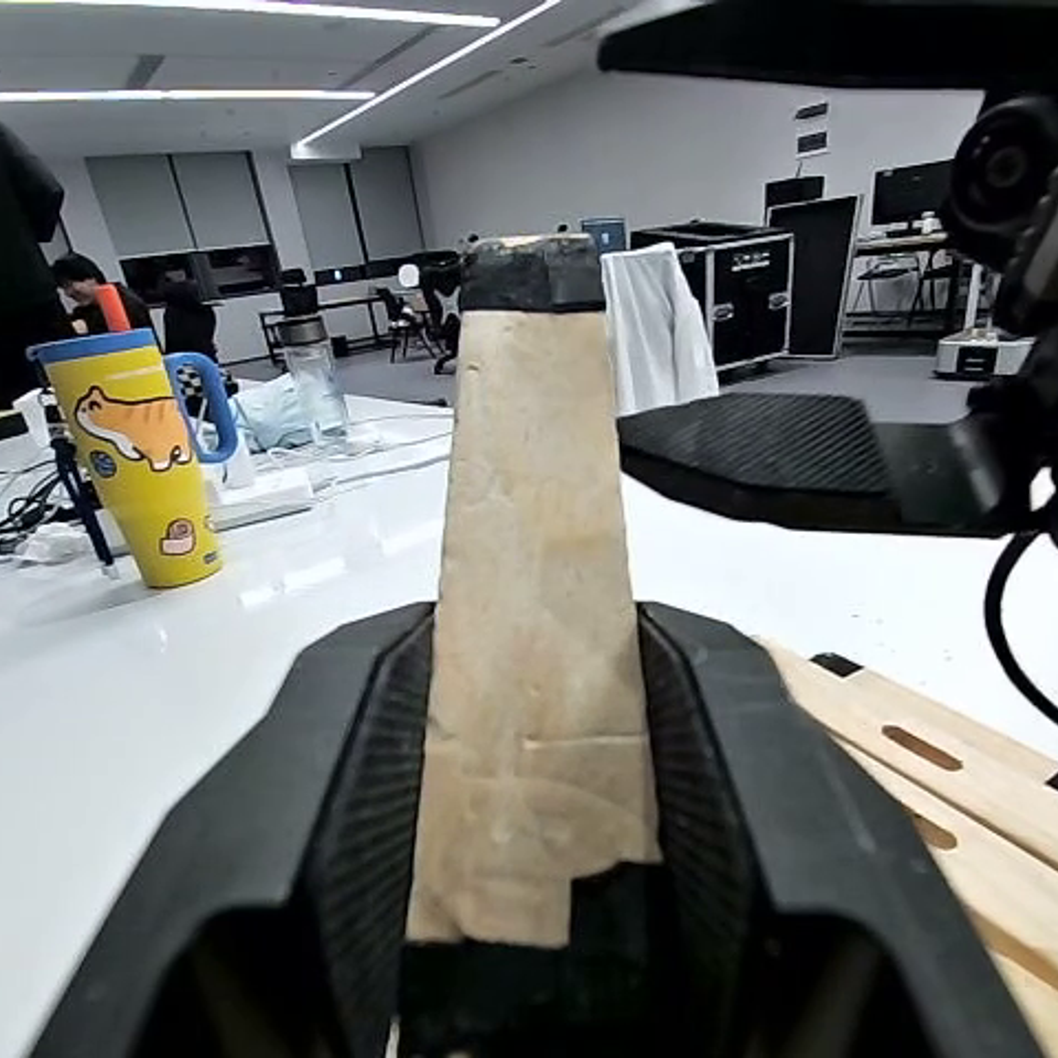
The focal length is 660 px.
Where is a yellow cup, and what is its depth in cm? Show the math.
Pixel: (113, 384)
Opposite edges: (111, 333), (219, 565)
Span in the image = sqrt((219 - 111)^2 + (565 - 333)^2) = 256 px
True span ≈ 20.4 cm
Depth = focal length * true span / span in the image = 660 * 20.4 / 256 = 52.6 cm
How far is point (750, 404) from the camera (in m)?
0.153
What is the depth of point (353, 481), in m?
0.821
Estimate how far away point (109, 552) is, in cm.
58.7
